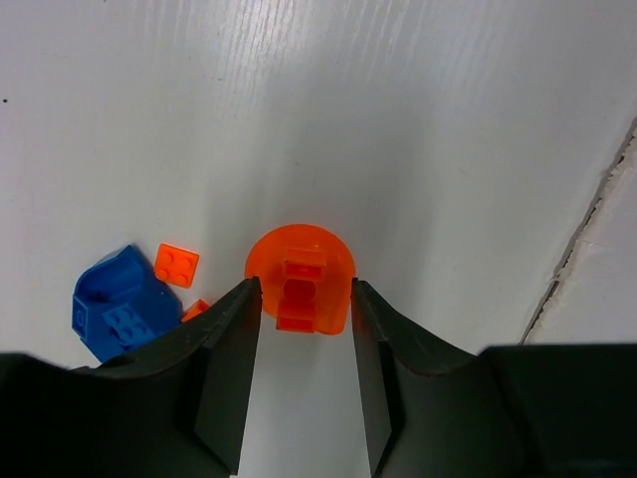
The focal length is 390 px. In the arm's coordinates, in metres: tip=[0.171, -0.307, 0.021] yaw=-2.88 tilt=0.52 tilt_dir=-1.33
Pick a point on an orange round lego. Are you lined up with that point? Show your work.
Orange round lego: pixel (304, 268)
Where the gripper would land: (304, 281)
Error right in the picture ~ 0.000 m
Error up in the picture ~ 0.007 m
Picture right, in the arm's axes = (cos(yaw), sin(yaw)) = (cos(-2.88), sin(-2.88)) = (-0.966, -0.259)
Picture up, in the arm's axes = (-sin(yaw), cos(yaw)) = (0.259, -0.966)
Move = error right * picture right + error up * picture up = 0.000 * (-0.966, -0.259) + 0.007 * (0.259, -0.966) = (0.002, -0.007) m
Target = tip + move = (0.171, -0.307) + (0.002, -0.007) = (0.173, -0.314) m
Length of the move = sqrt(0.002**2 + (-0.007)**2) = 0.007 m
Lined up (within 0.02 m)? 0.007 < 0.02, so yes
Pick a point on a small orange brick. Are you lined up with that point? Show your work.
Small orange brick: pixel (175, 264)
Where the gripper would land: (304, 281)
Error right in the picture ~ -0.054 m
Error up in the picture ~ 0.003 m
Picture right, in the arm's axes = (cos(yaw), sin(yaw)) = (cos(-2.88), sin(-2.88)) = (-0.966, -0.259)
Picture up, in the arm's axes = (-sin(yaw), cos(yaw)) = (0.259, -0.966)
Move = error right * picture right + error up * picture up = -0.054 * (-0.966, -0.259) + 0.003 * (0.259, -0.966) = (0.053, 0.011) m
Target = tip + move = (0.171, -0.307) + (0.053, 0.011) = (0.224, -0.296) m
Length of the move = sqrt(0.053**2 + 0.011**2) = 0.054 m
Lined up (within 0.02 m)? 0.054 >= 0.02, so no
